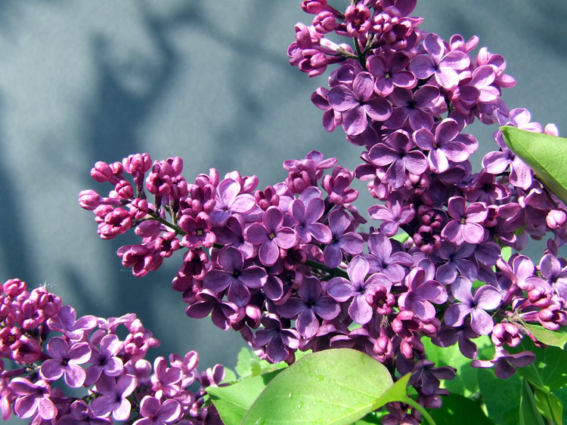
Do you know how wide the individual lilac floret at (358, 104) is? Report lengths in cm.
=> 1.8 centimetres.
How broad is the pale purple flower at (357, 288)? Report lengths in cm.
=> 1.8 centimetres.
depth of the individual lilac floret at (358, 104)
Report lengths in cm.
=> 25.5 centimetres.
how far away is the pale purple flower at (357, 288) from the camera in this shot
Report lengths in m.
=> 0.251 metres.
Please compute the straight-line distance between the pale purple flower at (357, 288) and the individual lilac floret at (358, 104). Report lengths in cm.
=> 5.8 centimetres.
